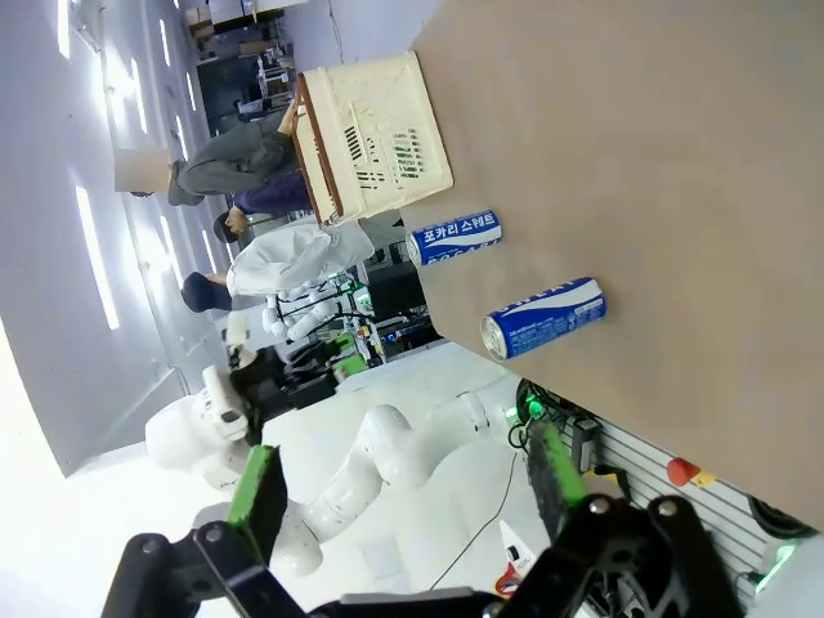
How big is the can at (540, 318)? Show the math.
Physical size ≈ 14.0 cm
Endpoints: (484, 343), (601, 293)
Size in the image = sqrt((601 - 484)^2 + (343 - 293)^2) = 127 px
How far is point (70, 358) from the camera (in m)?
2.281
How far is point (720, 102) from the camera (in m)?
0.252
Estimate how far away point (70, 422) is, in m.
2.082
